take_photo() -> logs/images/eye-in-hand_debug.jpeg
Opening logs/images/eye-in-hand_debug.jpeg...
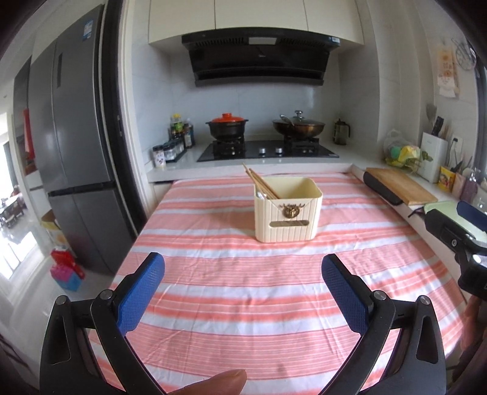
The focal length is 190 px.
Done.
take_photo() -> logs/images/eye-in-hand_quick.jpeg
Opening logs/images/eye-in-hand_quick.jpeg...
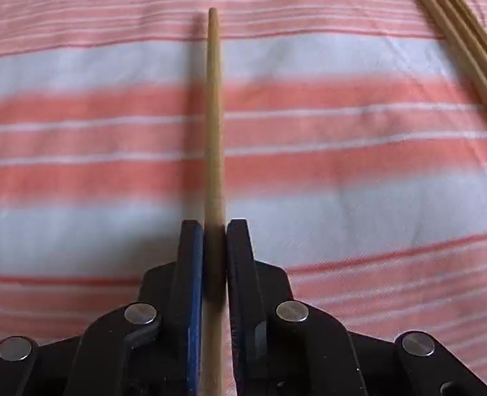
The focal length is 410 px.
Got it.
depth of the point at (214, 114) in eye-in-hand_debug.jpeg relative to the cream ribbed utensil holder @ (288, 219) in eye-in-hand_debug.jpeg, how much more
The difference in camera distance, the point at (214, 114) in eye-in-hand_debug.jpeg minus the cream ribbed utensil holder @ (288, 219) in eye-in-hand_debug.jpeg, is 82.0 centimetres.

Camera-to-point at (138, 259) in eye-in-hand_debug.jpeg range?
The point at (138, 259) in eye-in-hand_debug.jpeg lies at roughly 41.5 centimetres from the camera.

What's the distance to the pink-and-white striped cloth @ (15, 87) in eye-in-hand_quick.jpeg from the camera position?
The pink-and-white striped cloth @ (15, 87) in eye-in-hand_quick.jpeg lies at roughly 15.4 centimetres from the camera.

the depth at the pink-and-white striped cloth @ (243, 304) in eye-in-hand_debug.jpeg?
The camera is separated from the pink-and-white striped cloth @ (243, 304) in eye-in-hand_debug.jpeg by 31.5 centimetres.

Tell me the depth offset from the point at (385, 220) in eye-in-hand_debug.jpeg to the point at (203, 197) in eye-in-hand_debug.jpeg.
How much farther the point at (203, 197) in eye-in-hand_debug.jpeg is than the point at (385, 220) in eye-in-hand_debug.jpeg from the camera: 20.8 centimetres.

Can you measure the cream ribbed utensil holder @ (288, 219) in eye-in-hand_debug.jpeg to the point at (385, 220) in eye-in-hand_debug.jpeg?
The straight-line distance between the cream ribbed utensil holder @ (288, 219) in eye-in-hand_debug.jpeg and the point at (385, 220) in eye-in-hand_debug.jpeg is 37.3 centimetres.

